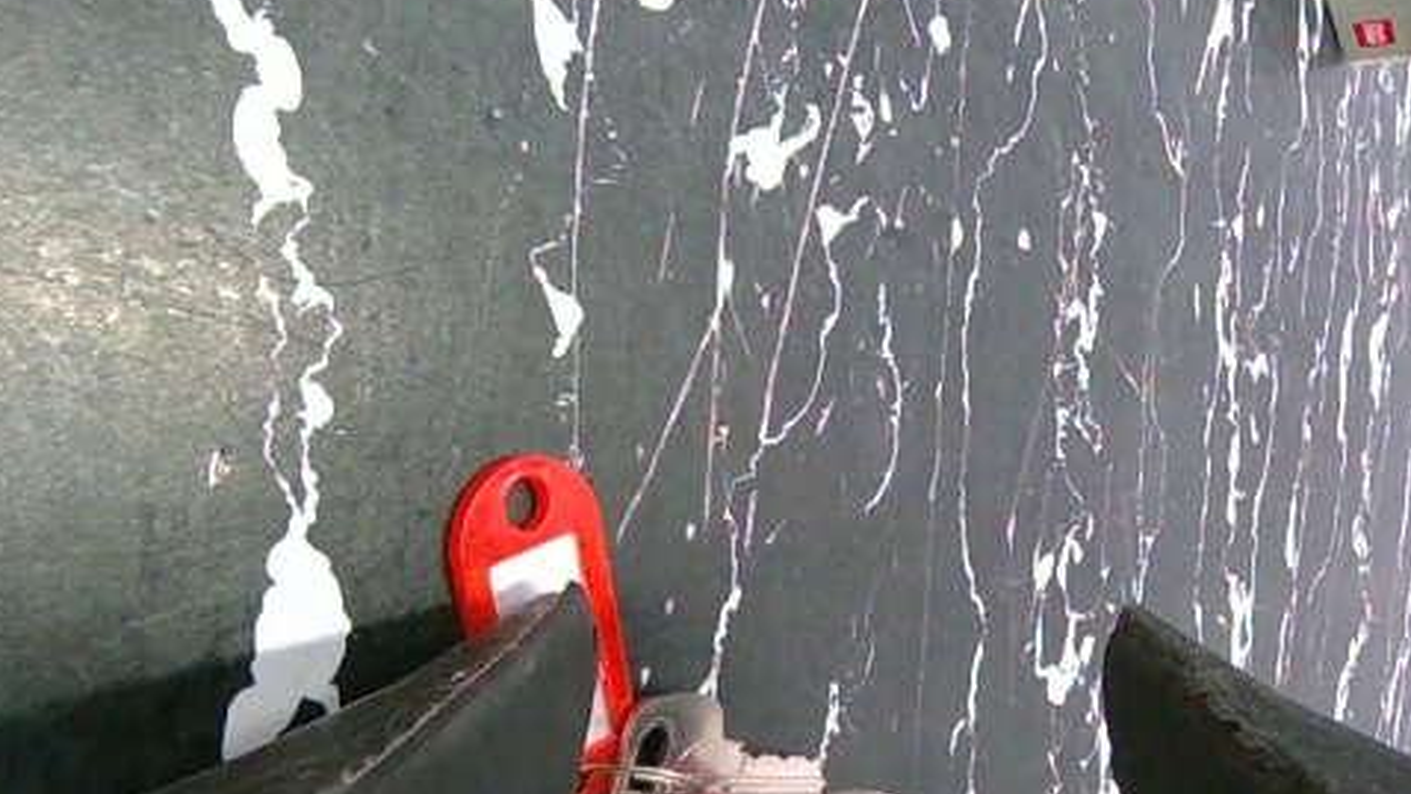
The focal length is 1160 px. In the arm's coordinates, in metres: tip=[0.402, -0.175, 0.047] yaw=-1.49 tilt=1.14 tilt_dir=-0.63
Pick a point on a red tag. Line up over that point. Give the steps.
Red tag: pixel (512, 559)
Where the gripper would land: (662, 596)
Offset right in the image ≈ -0.027 m
Offset up in the image ≈ 0.009 m
Image right, in the arm's axes = (cos(yaw), sin(yaw)) = (cos(-1.49), sin(-1.49)) = (0.081, -0.997)
Image up, in the arm's axes = (-sin(yaw), cos(yaw)) = (0.997, 0.081)
Move = offset right × image right + offset up × image up = -0.027 × (0.081, -0.997) + 0.009 × (0.997, 0.081) = (0.007, 0.028) m
Target = tip + move = (0.402, -0.175) + (0.007, 0.028) = (0.409, -0.147) m
Distance to move = √(0.007² + 0.028²) = 0.029 m
Lined up before the move (within 0.02 m)? 0.029 ≥ 0.02, so no
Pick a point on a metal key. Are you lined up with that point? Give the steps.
Metal key: pixel (683, 768)
Where the gripper would land: (662, 596)
Offset right in the image ≈ 0.001 m
Offset up in the image ≈ -0.025 m
Image right, in the arm's axes = (cos(yaw), sin(yaw)) = (cos(-1.49), sin(-1.49)) = (0.081, -0.997)
Image up, in the arm's axes = (-sin(yaw), cos(yaw)) = (0.997, 0.081)
Move = offset right × image right + offset up × image up = 0.001 × (0.081, -0.997) + (-0.025) × (0.997, 0.081) = (-0.025, -0.003) m
Target = tip + move = (0.402, -0.175) + (-0.025, -0.003) = (0.377, -0.178) m
Distance to move = √((-0.025)² + (-0.003)²) = 0.025 m
Lined up (within 0.02 m)? 0.025 ≥ 0.02, so no
